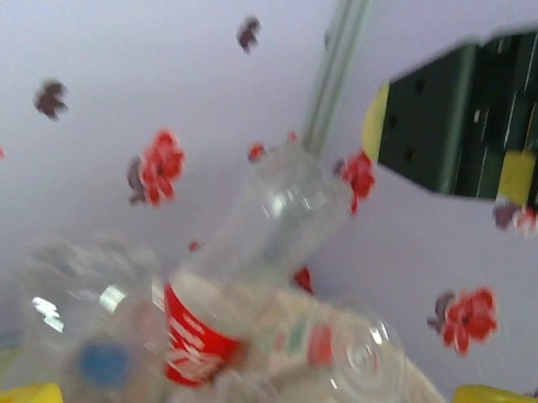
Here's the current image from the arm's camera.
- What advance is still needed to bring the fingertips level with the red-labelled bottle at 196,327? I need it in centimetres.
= 13.4
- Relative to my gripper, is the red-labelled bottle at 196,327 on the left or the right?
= left
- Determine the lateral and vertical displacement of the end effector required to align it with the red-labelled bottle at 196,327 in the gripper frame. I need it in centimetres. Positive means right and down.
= (-3.7, 9.8)
